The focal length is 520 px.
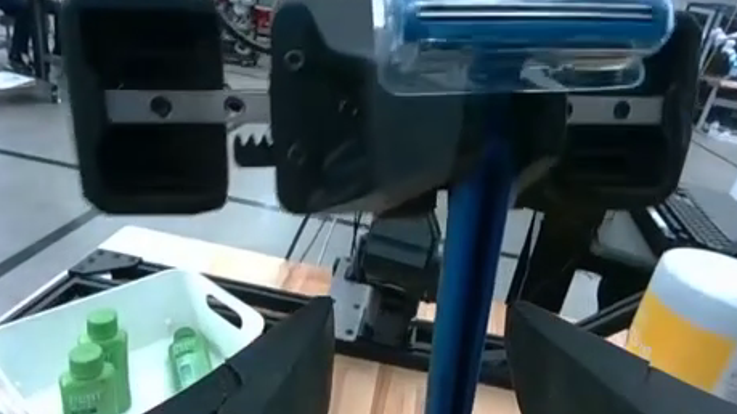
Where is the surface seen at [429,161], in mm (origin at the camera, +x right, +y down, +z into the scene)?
(11, -8, 94)

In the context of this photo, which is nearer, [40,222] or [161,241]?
[161,241]

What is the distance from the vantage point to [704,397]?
6.4cm

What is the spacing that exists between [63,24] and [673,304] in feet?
1.439

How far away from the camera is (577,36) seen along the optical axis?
7.3 centimetres

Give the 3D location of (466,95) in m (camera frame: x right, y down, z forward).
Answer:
(0.016, -0.018, 0.083)

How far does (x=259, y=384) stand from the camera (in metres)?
0.067

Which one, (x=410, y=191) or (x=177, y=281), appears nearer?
(x=410, y=191)

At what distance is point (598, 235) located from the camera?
85.9cm

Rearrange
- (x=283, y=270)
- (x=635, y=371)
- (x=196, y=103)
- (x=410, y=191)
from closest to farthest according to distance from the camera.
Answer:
(x=635, y=371)
(x=410, y=191)
(x=196, y=103)
(x=283, y=270)

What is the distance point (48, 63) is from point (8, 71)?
0.910ft

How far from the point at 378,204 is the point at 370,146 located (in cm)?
1.4

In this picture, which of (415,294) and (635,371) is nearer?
(635,371)

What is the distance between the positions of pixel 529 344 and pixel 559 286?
0.859m

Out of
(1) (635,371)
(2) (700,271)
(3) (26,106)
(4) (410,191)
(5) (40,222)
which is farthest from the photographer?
(3) (26,106)

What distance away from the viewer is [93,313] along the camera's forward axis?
42.2 centimetres

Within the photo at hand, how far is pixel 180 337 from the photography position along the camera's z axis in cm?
52.5

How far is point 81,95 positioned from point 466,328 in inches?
4.54

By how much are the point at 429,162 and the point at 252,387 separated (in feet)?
0.161

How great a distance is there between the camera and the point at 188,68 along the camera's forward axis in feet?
0.485

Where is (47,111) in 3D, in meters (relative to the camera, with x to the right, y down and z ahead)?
(-2.246, -0.666, 3.665)

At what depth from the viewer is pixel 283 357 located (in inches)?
3.00

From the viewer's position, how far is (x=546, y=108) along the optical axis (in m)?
0.084
